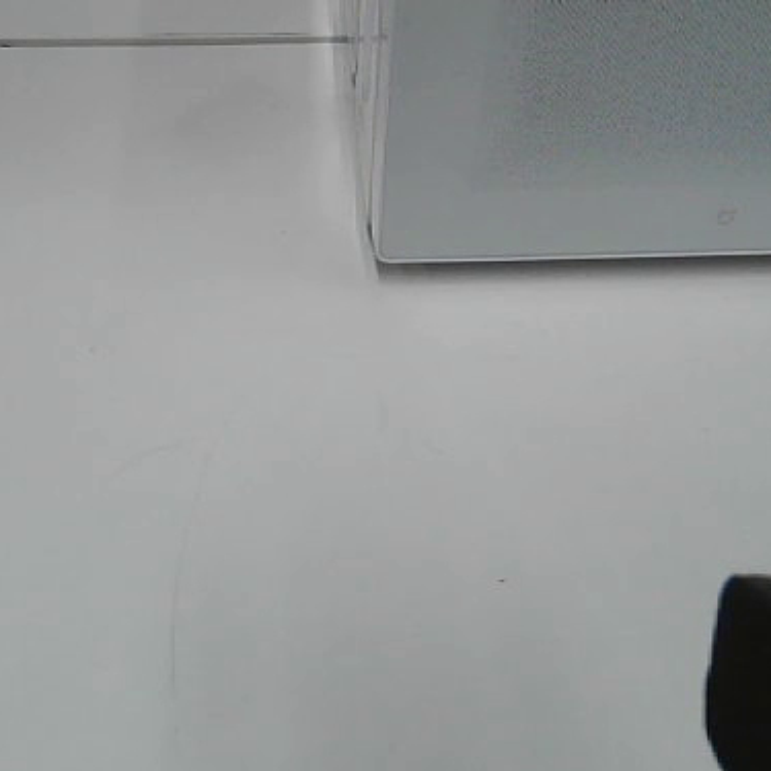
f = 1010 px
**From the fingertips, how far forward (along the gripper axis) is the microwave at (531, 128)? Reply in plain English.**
The forward distance from the fingertips along the gripper's axis to the microwave is 0.389 m.

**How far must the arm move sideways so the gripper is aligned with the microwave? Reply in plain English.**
The lateral shift required before the jaws line up with the microwave is 0.104 m to the right.

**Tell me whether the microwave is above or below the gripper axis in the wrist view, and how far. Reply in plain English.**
Looking through the wrist camera, the vertical separation between the gripper's forward line and the microwave is 0.044 m up.

